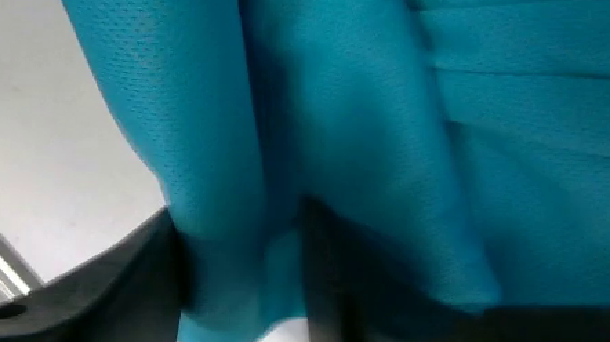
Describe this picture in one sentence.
A blurry close-up shows folds of teal fabric over a pale surface, with dark gripper fingers at the bottom edge.

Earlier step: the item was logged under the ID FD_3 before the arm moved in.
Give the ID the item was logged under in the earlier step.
FD_3

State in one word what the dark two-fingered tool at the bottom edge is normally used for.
Grasping

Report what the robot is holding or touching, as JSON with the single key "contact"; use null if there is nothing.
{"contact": "teal fabric"}

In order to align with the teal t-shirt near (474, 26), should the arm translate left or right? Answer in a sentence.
In the photo, the teal t-shirt near (474, 26) is found to the right of the gripper.

